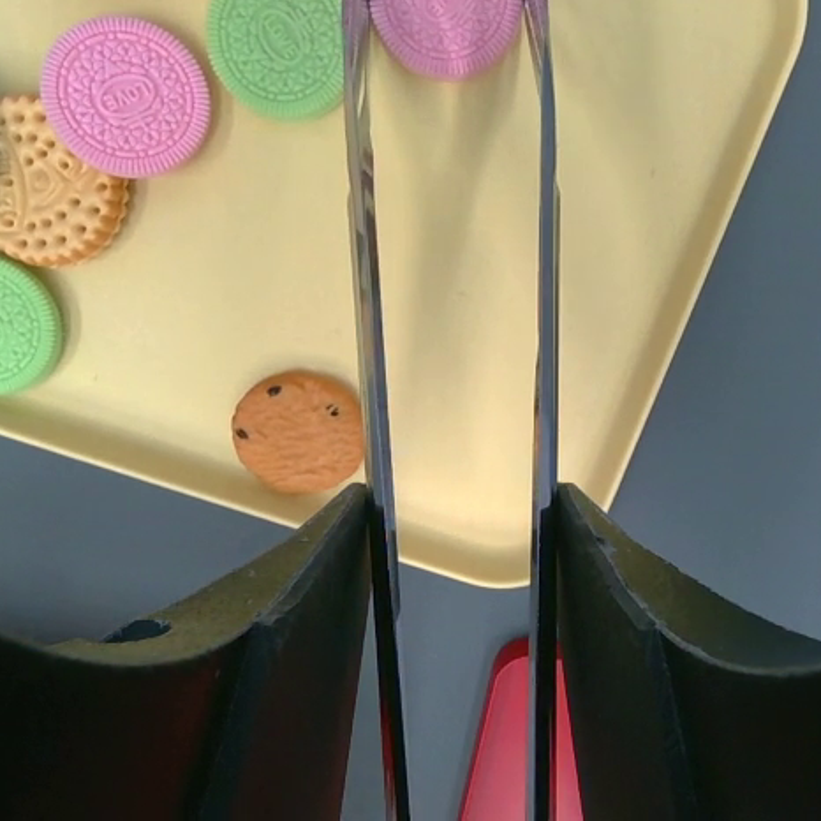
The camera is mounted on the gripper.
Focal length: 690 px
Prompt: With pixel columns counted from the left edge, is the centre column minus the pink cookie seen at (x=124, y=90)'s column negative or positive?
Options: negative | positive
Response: positive

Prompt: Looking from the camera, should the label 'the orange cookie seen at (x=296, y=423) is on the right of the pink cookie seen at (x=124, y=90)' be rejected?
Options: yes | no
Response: no

